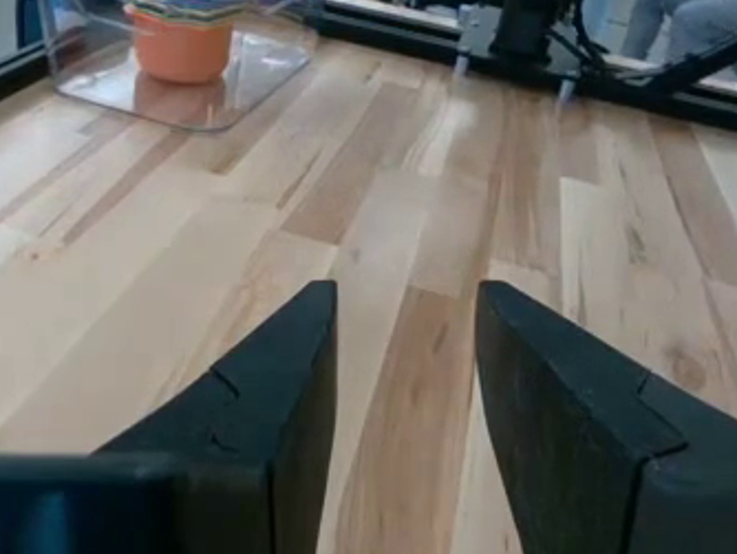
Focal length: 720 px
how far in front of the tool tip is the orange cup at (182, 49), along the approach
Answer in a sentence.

That'd be 42.0 centimetres.

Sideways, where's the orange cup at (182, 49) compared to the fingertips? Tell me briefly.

Should be 13.3 centimetres left.

